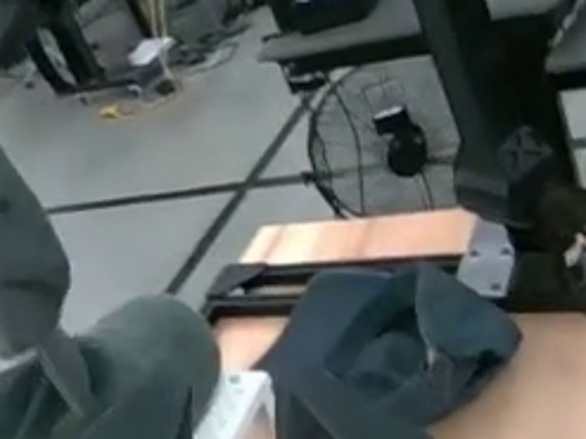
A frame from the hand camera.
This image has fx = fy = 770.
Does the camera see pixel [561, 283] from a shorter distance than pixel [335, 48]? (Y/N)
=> Y.
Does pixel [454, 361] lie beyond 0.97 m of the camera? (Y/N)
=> N.
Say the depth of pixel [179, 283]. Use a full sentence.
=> The estimated depth of pixel [179, 283] from the camera is 2.77 m.
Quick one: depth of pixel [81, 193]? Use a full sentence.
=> The range from the camera to pixel [81, 193] is 3.85 m.
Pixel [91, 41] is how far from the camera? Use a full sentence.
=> Pixel [91, 41] has a depth from the camera of 4.72 m.
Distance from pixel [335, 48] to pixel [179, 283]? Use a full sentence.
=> Taking depth into account, pixel [179, 283] and pixel [335, 48] are 1.68 m apart.
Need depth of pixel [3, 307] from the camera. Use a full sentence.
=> As far as I can tell, pixel [3, 307] is 0.43 m from the camera.
